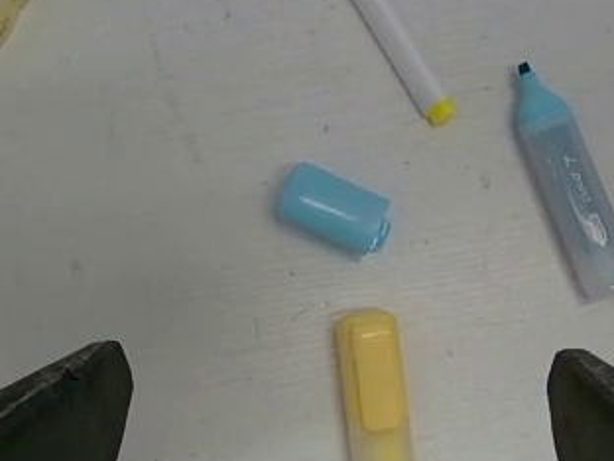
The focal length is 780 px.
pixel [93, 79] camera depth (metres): 0.320
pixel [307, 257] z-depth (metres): 0.309
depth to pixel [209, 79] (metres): 0.322
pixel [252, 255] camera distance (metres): 0.308
